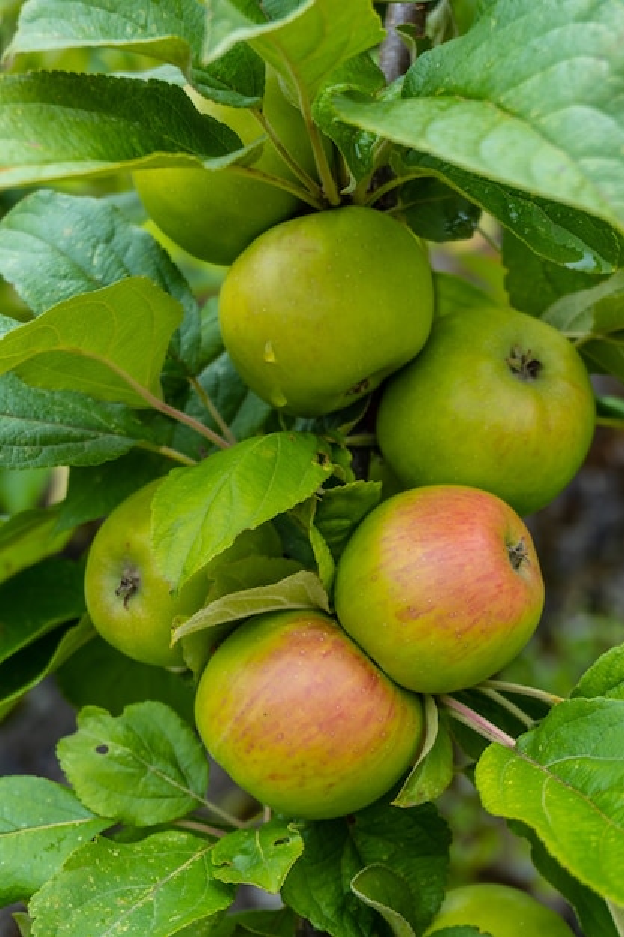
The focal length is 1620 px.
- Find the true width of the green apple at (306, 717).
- About 70 mm
